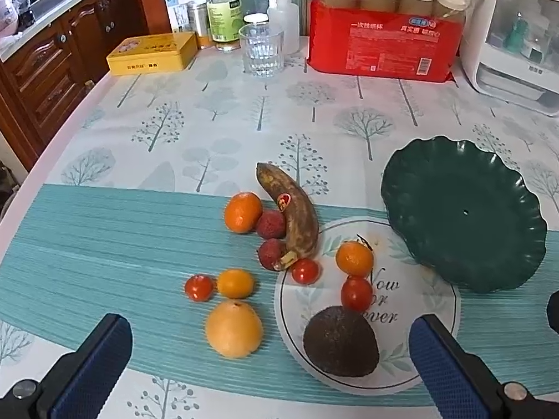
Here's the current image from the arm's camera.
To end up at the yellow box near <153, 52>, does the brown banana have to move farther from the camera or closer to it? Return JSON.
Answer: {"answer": "farther"}
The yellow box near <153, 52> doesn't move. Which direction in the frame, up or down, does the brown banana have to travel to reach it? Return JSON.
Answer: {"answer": "up"}
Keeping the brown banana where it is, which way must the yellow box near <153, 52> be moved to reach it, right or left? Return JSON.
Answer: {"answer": "right"}
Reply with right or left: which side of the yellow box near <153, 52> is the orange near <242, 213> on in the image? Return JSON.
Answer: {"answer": "right"}
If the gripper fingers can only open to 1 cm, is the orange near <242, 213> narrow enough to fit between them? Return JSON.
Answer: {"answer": false}
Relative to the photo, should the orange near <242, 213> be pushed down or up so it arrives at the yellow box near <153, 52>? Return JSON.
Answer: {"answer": "up"}
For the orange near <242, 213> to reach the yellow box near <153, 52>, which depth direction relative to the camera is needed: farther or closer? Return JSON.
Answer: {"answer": "farther"}
